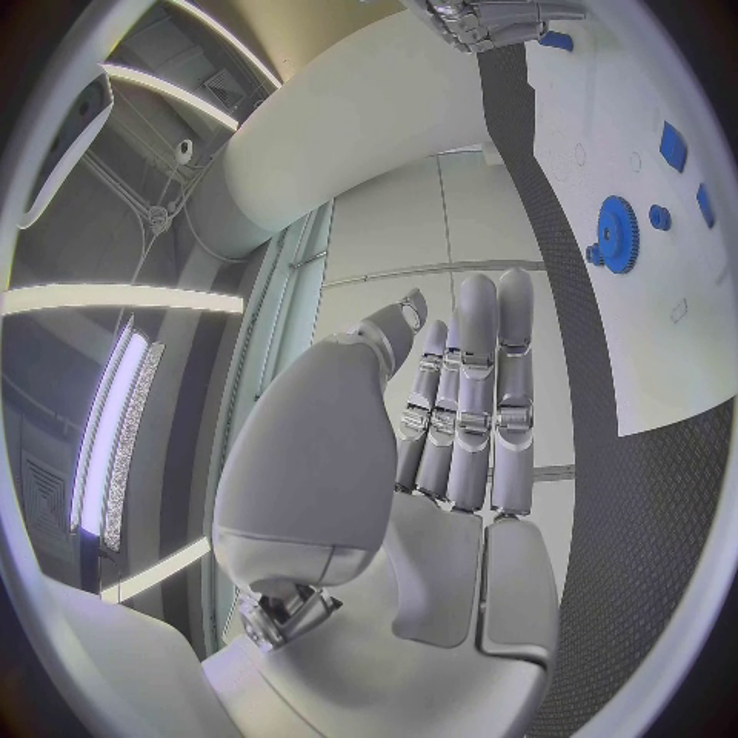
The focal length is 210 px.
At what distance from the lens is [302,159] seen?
1028 millimetres

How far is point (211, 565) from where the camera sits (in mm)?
1044

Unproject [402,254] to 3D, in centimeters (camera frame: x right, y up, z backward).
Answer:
(17.7, 56.2, -118.2)

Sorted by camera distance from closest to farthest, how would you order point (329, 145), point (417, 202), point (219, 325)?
1. point (329, 145)
2. point (417, 202)
3. point (219, 325)

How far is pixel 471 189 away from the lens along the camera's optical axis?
43.30 inches

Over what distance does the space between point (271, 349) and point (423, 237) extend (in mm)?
1515

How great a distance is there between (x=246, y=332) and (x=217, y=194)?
95.8 cm

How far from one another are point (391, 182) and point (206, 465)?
224.7 cm

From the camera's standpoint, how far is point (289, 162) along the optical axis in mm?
1034

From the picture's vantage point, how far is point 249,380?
1647 millimetres

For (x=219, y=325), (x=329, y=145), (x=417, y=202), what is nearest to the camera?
(x=329, y=145)

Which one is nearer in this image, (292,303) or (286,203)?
(286,203)

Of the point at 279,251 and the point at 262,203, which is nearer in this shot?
the point at 262,203

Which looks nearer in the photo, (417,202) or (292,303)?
(417,202)

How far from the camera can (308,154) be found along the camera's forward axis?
1006 millimetres

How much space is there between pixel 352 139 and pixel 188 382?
1866 millimetres

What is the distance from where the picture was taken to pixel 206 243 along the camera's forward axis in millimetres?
1486

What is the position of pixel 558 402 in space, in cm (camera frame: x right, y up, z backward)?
(81.3, -10.8, -70.1)

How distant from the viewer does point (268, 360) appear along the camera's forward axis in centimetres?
181.4

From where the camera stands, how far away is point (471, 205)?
107.8 cm

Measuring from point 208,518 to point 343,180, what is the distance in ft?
7.199

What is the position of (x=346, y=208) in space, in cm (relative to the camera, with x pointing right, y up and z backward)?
(-20.8, 104.8, -149.1)

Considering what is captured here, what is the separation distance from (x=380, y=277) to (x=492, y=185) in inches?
36.66
